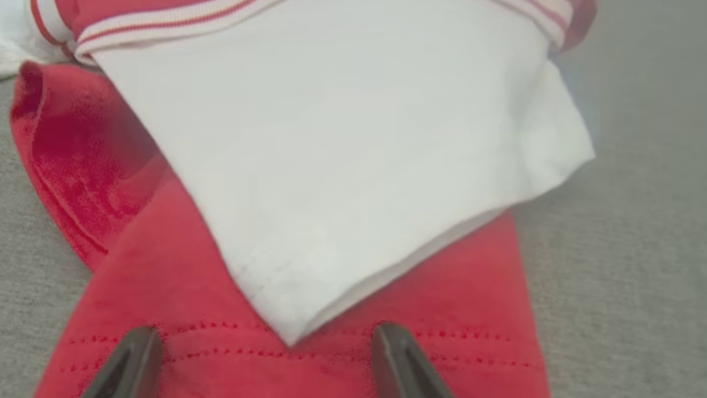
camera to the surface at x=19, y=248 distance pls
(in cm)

13.0 cm.

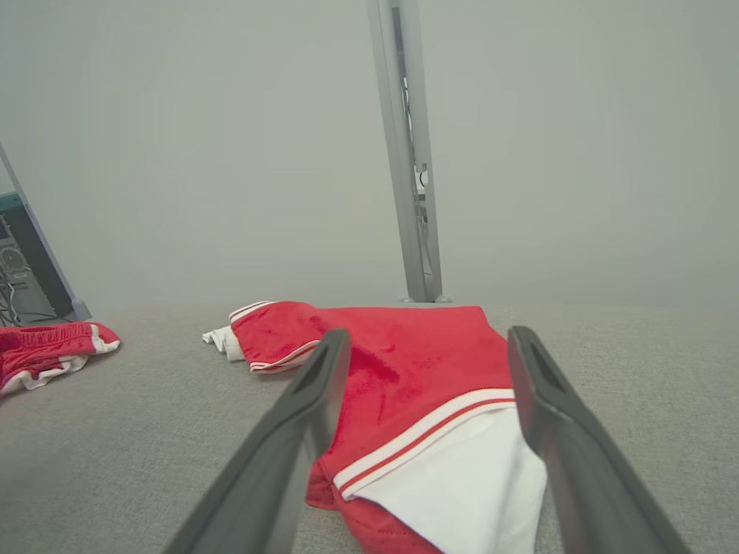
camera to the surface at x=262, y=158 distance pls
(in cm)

79.8 cm.

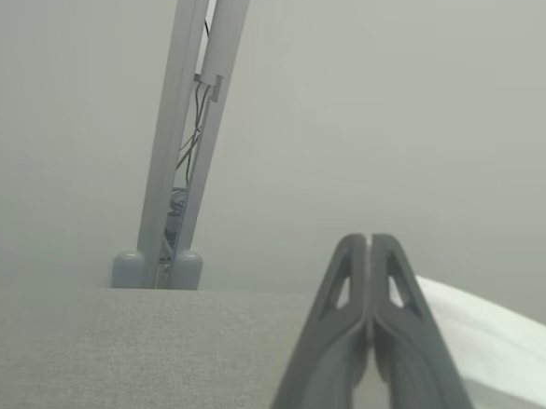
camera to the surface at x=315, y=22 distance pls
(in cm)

58.3 cm.

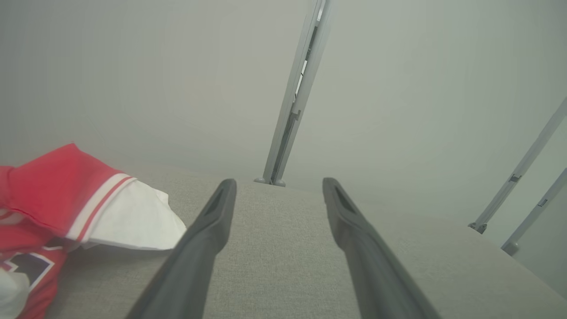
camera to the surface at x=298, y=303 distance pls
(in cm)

23.6 cm.

